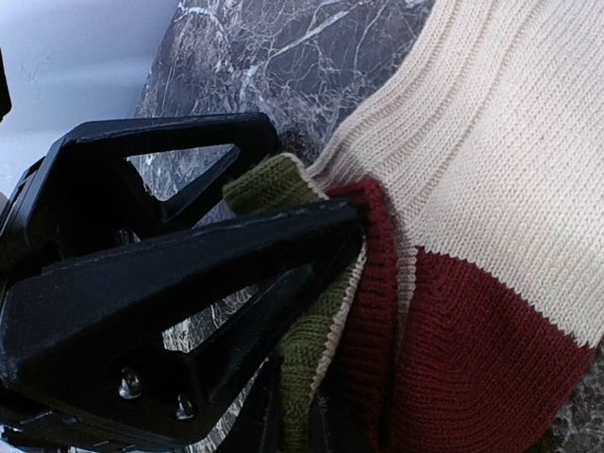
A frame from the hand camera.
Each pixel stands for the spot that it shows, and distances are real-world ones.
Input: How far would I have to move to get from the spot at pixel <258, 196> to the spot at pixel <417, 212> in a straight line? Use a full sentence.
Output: The real-world distance between the spot at pixel <258, 196> and the spot at pixel <417, 212> is approximately 4.4 centimeters.
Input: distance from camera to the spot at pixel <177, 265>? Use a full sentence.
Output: The distance from the camera to the spot at pixel <177, 265> is 5.4 centimeters.
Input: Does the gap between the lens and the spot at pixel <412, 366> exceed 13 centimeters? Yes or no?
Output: no
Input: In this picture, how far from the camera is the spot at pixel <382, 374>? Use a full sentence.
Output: As far as I can tell, the spot at pixel <382, 374> is 7.1 centimeters from the camera.
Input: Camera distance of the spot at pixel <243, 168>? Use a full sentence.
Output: The distance from the camera to the spot at pixel <243, 168> is 12.6 centimeters.
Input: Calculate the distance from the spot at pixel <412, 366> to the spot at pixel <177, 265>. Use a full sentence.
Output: The spot at pixel <412, 366> and the spot at pixel <177, 265> are 5.5 centimeters apart.
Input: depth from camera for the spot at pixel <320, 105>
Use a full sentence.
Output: The camera sees the spot at pixel <320, 105> at a depth of 10.8 centimeters.
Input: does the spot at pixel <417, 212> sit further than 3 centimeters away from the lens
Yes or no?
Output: yes
